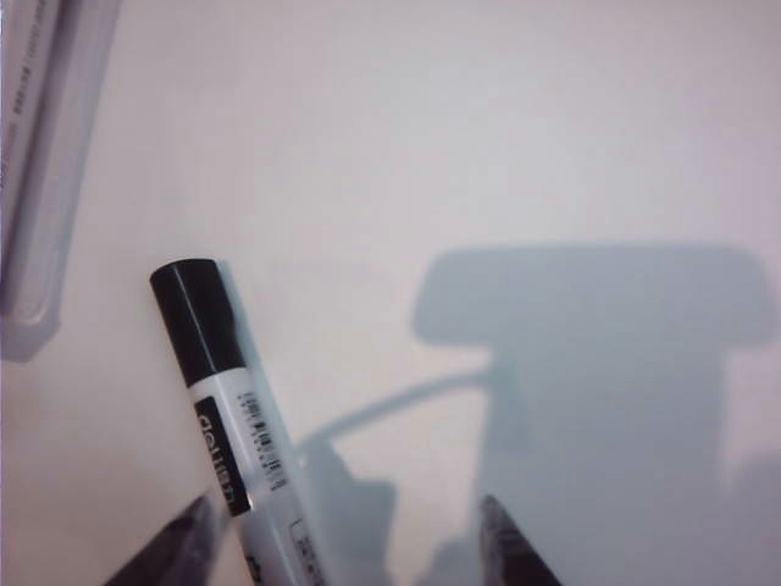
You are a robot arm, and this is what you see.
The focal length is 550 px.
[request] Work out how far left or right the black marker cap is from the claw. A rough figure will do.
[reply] 0.04 m to the left
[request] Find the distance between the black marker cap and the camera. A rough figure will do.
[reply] about 0.14 m
